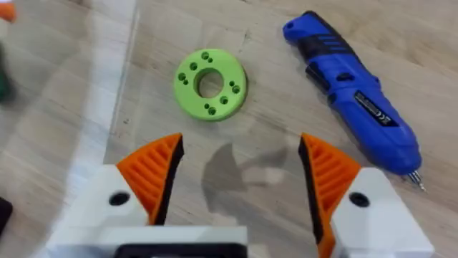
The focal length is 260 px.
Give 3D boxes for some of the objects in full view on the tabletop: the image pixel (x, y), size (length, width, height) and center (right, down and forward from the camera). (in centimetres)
1. green plastic ring: [188, 74]; [8.7, 8.5, 2.0]; [-2.2, -5.2, 32.2] cm

